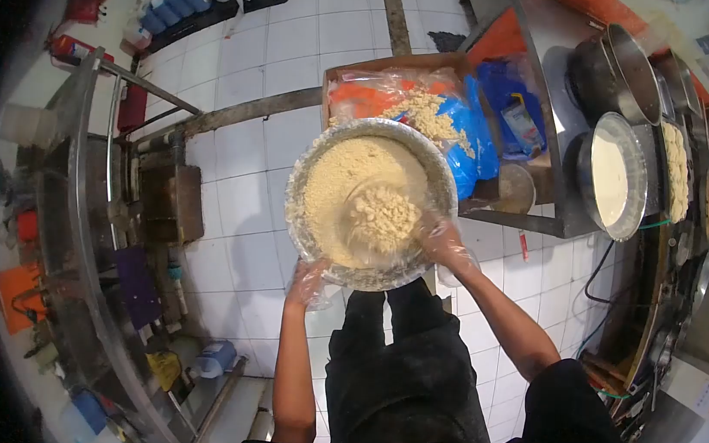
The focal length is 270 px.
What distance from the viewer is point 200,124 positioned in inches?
51.97

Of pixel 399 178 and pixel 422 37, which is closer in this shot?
pixel 399 178

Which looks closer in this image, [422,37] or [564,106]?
[564,106]

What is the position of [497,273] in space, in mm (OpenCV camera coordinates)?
(808, 302, 1325)

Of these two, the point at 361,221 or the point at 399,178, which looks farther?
the point at 399,178

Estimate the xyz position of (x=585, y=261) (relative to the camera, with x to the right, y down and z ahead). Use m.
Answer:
(1.653, 0.297, 1.344)

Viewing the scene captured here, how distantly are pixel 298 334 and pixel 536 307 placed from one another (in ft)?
5.264

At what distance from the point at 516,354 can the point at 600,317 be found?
228.7 centimetres

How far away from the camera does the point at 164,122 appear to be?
1.231 meters

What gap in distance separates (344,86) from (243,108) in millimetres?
937

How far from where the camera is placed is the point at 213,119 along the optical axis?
1314 millimetres

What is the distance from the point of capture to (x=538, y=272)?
134.2cm

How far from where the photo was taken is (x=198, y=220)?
4.195 ft

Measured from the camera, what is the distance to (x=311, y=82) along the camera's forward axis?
3.977ft

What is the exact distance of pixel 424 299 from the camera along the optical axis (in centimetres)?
88.2

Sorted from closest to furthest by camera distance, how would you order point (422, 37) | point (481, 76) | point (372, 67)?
point (372, 67)
point (481, 76)
point (422, 37)

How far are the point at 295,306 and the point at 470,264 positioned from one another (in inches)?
12.99

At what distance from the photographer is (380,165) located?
560 millimetres

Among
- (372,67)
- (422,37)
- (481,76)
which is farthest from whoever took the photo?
(422,37)

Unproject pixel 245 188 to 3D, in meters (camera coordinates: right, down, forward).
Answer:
(-0.571, -0.169, 1.286)

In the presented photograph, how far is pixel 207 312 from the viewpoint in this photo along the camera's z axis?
4.406ft

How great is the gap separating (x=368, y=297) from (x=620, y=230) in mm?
947

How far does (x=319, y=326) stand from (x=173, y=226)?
0.947 meters
